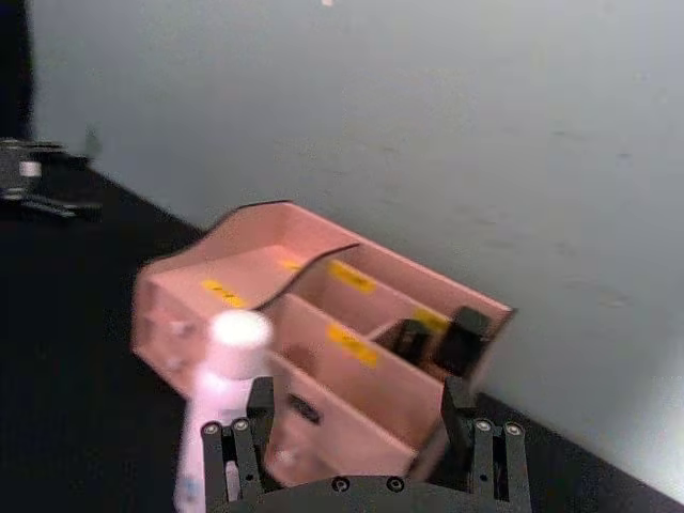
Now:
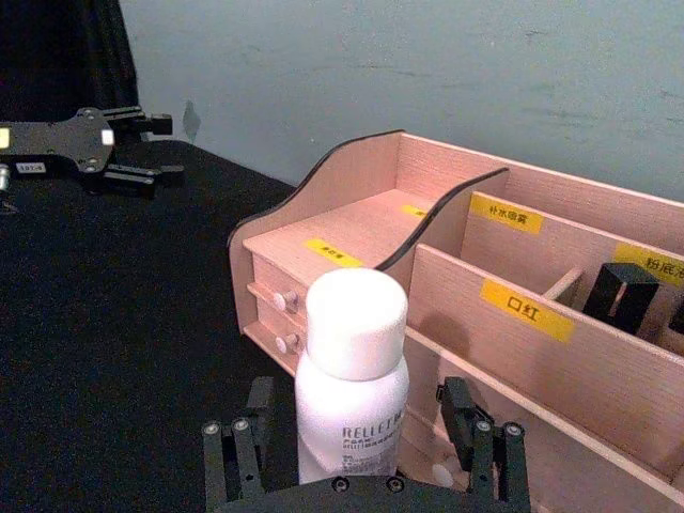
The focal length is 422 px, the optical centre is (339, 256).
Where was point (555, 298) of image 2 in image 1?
[373, 339]
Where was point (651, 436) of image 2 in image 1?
[415, 428]
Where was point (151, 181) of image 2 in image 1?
[69, 214]
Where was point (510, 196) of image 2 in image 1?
[357, 265]
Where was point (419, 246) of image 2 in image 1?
[289, 295]
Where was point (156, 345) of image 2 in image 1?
[54, 358]
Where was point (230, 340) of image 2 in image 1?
[125, 357]
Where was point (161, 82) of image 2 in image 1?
[64, 101]
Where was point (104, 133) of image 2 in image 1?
[26, 164]
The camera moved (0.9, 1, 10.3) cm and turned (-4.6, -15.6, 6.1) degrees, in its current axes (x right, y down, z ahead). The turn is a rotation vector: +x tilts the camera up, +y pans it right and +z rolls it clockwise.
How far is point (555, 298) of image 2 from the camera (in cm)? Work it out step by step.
Match in image 1: (373, 339)
Lens distortion: small
Without the rotation = (373, 339) rotated by (4.6, 15.6, -6.1) degrees = (500, 298)
Disparity in x = 500 − 555 = -55 px
Pixels from centre = 500 − 339 = 161 px
Depth = (focal length × move right − pixels from centre × move ahead) ÷ disparity = (422 × 0.9 − 161 × 10.3) ÷ (-55) = (379.8 − 1658.3) ÷ (-55) = -1278.5 ÷ (-55) = 23.2 cm
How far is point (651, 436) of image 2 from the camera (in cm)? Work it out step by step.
Match in image 1: (415, 428)
Lens distortion: small
Without the rotation = (415, 428) rotated by (4.6, 15.6, -6.1) degrees = (557, 388)
Disparity in x = 557 − 651 = -94 px
Pixels from centre = 557 − 339 = 218 px
Depth = (focal length × move right − pixels from centre × move ahead) ÷ disparity = (422 × 0.9 − 218 × 10.3) ÷ (-94) = (379.8 − 2245.4) ÷ (-94) = -1865.6 ÷ (-94) = 19.8 cm
